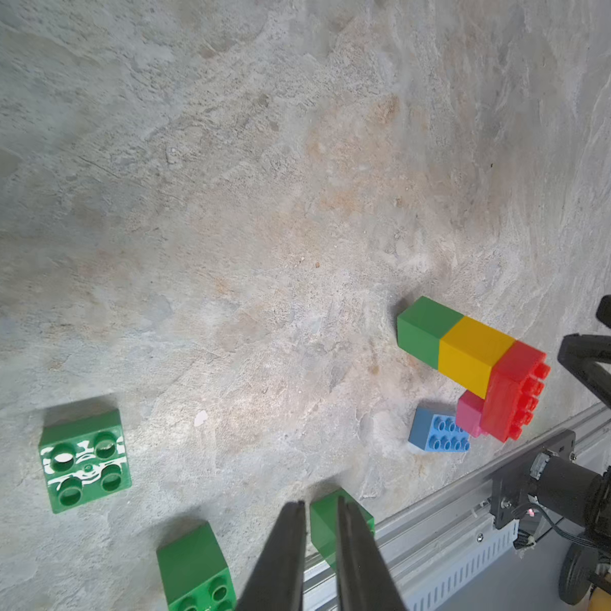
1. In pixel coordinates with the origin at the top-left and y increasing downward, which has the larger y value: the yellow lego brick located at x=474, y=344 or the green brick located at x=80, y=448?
The green brick.
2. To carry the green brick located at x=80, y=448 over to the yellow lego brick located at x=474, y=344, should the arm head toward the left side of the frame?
No.
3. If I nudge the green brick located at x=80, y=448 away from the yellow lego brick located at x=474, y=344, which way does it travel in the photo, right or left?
Left.
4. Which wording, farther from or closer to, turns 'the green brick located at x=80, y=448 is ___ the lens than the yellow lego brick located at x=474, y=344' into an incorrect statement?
Farther from.
